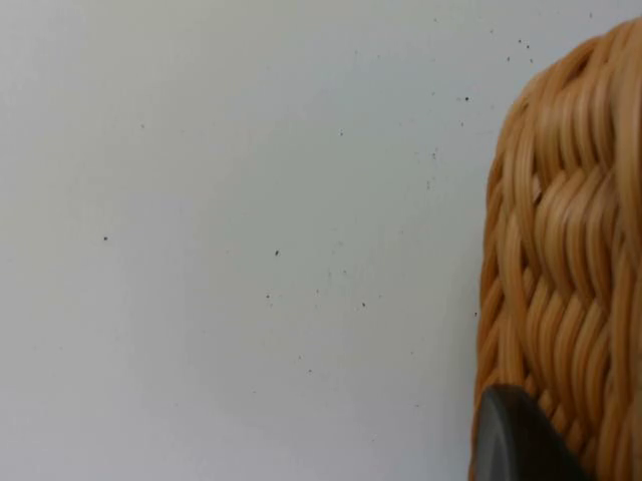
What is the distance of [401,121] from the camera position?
0.698 feet

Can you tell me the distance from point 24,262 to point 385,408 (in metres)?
0.126

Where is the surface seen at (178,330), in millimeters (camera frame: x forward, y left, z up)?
(186, 44, -24)

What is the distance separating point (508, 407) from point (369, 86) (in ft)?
0.434

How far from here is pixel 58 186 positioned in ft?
0.559

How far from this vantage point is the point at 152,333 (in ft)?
0.601

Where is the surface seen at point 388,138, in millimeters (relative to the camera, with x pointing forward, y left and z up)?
(211, -22, 39)

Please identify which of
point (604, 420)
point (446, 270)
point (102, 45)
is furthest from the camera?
point (446, 270)

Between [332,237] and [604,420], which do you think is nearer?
[604,420]

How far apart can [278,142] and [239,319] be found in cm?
5.7

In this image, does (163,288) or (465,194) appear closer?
(163,288)

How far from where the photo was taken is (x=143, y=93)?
0.178 metres

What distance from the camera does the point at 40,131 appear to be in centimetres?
16.7

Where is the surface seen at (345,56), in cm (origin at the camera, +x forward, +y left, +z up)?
(20.3, -0.7, 6.4)

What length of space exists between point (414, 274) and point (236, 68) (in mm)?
92

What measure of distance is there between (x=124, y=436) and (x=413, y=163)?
0.128 metres

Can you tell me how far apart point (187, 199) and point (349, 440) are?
0.100 metres

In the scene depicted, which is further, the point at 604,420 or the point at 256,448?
the point at 256,448

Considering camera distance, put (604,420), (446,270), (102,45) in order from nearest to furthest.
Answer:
(604,420)
(102,45)
(446,270)

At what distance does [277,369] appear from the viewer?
20.1 centimetres

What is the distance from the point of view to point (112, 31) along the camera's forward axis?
17.3cm

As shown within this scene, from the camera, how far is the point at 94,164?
0.568 feet

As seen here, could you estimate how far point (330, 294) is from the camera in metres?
0.206
